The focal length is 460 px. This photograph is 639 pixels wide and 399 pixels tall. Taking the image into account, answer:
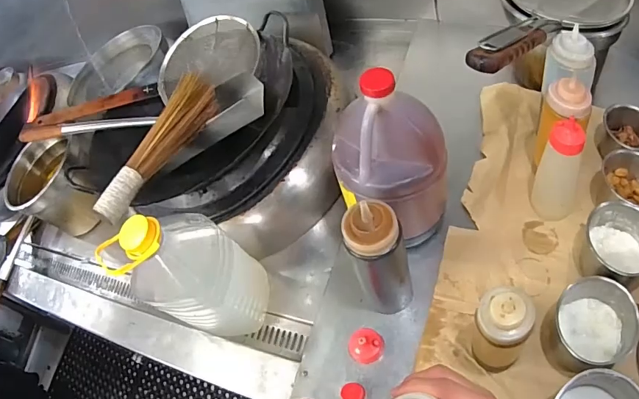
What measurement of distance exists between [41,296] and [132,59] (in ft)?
2.351

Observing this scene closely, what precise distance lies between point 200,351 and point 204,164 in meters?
0.334

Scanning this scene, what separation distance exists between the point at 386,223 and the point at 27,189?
37.82 inches

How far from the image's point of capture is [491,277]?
63.9cm

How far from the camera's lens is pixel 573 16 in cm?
62.1

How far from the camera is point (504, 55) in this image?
0.431 metres

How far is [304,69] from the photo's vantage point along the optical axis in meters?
0.860

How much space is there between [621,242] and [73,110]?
1072 millimetres

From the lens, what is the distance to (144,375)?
1.632 m

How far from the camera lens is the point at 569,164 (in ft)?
1.968

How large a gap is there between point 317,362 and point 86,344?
1617mm

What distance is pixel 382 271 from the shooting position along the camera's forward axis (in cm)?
56.2

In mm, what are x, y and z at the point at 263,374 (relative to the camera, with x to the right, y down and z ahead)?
(-89, 269, 666)

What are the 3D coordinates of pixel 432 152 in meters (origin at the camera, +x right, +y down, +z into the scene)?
(0.139, -0.061, 0.557)

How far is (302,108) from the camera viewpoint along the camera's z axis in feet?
2.717

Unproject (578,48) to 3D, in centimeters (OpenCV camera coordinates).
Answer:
(36.1, -23.6, 55.5)

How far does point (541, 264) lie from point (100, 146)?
835 mm

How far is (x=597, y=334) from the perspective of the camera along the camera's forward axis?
0.531 meters
